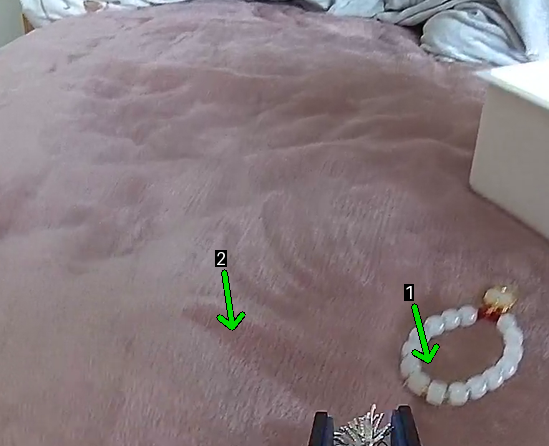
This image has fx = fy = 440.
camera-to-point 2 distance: 0.222 m.
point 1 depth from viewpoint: 0.201 m.
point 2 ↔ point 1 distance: 0.101 m.
